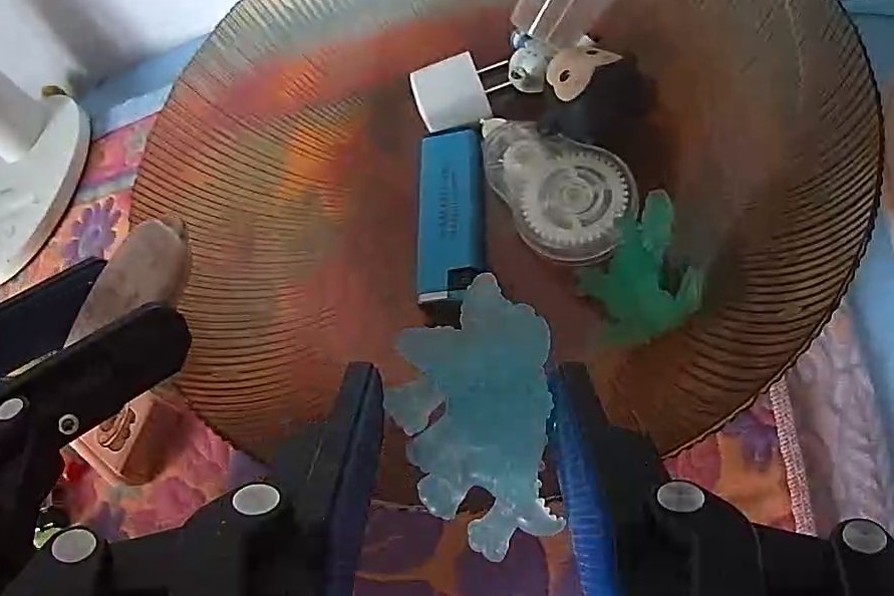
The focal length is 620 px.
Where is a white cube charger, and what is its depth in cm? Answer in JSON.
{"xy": [448, 96], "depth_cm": 26.0}
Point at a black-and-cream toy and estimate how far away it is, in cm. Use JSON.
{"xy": [588, 84], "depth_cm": 22.7}
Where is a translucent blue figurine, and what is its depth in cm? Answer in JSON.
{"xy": [485, 405], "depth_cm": 12.4}
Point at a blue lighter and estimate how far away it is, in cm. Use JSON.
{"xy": [450, 227], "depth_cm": 24.1}
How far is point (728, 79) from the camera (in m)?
0.221
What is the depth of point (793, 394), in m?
0.183
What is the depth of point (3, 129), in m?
0.352
